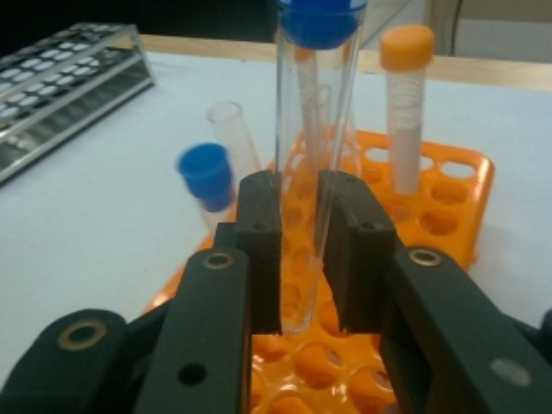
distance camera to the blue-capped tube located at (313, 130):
6.7 cm
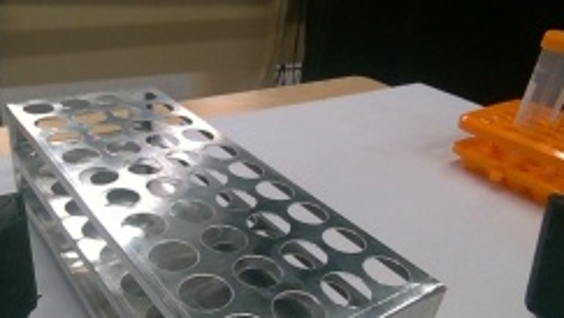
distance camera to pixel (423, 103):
66.8 cm
